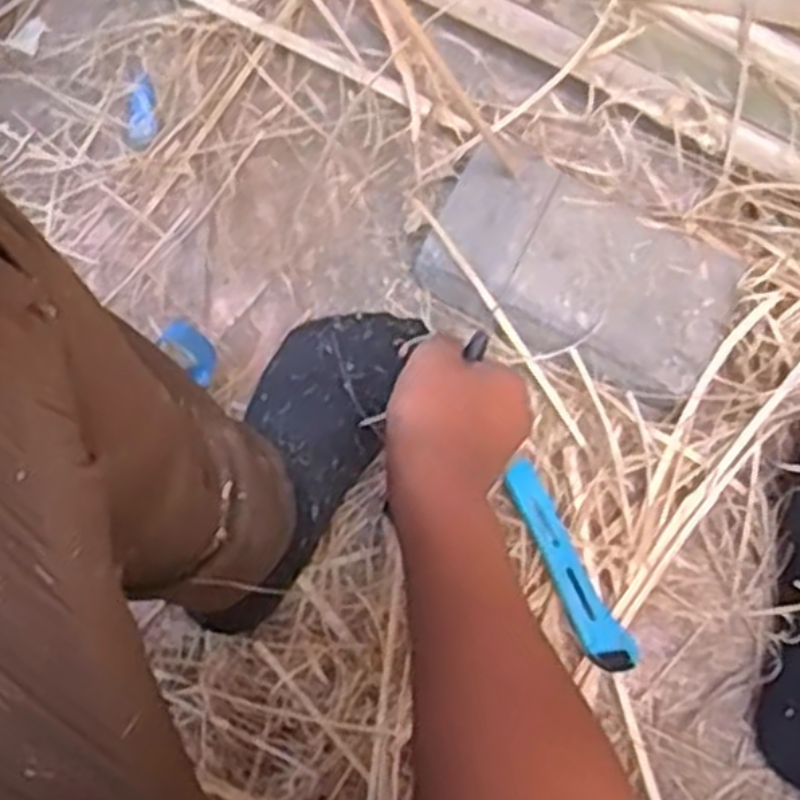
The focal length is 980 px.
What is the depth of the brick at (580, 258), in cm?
68.3
